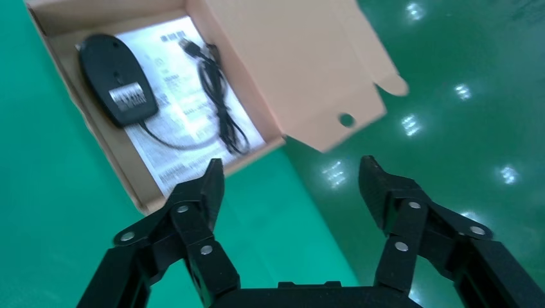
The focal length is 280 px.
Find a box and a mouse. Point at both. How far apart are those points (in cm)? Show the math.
Box: pixel (307, 62), depth: about 39.2 cm
Mouse: pixel (112, 72), depth: about 31.7 cm
Offset across the image: about 23.3 cm
Depth offset = 39.2 - 31.7 = 7.5 cm
Distance = sqrt(offset across the image^2 + depth offset^2) = sqrt(23.3^2 + 7.5^2) = 24.5 cm
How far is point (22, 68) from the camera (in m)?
0.304
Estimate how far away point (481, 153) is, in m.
0.611
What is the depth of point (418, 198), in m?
0.113
